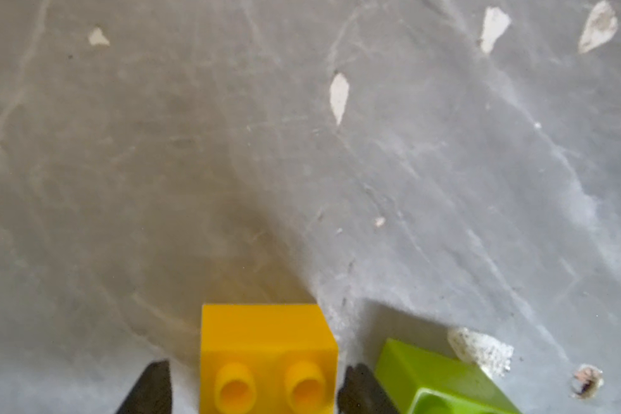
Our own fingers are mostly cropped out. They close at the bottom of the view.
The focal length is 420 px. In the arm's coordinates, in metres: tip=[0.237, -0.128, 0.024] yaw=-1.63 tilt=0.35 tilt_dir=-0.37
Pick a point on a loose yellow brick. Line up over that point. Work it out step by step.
Loose yellow brick: at (264, 391)
Spot straight below the gripper: (251, 388)
Error right in the picture ≈ 0.003 m
Error up in the picture ≈ 0.001 m
Picture right, in the arm's axes = (cos(yaw), sin(yaw)) = (cos(-1.63), sin(-1.63)) = (-0.059, -0.998)
Picture up, in the arm's axes = (-sin(yaw), cos(yaw)) = (0.998, -0.059)
Move = error right × picture right + error up × picture up = 0.003 × (-0.059, -0.998) + 0.001 × (0.998, -0.059) = (0.001, -0.003) m
Goal = tip + move = (0.237, -0.128) + (0.001, -0.003) = (0.238, -0.131) m
Length of the move = √(0.001² + (-0.003)²) = 0.003 m
Lined up before moving (within 0.02 m)? 0.003 < 0.02, so yes
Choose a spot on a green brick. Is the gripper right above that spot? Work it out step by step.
Green brick: at (454, 411)
Spot straight below the gripper: (251, 388)
Error right in the picture ≈ 0.050 m
Error up in the picture ≈ -0.010 m
Picture right, in the arm's axes = (cos(yaw), sin(yaw)) = (cos(-1.63), sin(-1.63)) = (-0.059, -0.998)
Picture up, in the arm's axes = (-sin(yaw), cos(yaw)) = (0.998, -0.059)
Move = error right × picture right + error up × picture up = 0.050 × (-0.059, -0.998) + (-0.010) × (0.998, -0.059) = (-0.013, -0.049) m
Goal = tip + move = (0.237, -0.128) + (-0.013, -0.049) = (0.224, -0.177) m
Length of the move = √((-0.013)² + (-0.049)²) = 0.051 m
Lined up (within 0.02 m)? 0.051 ≥ 0.02, so no
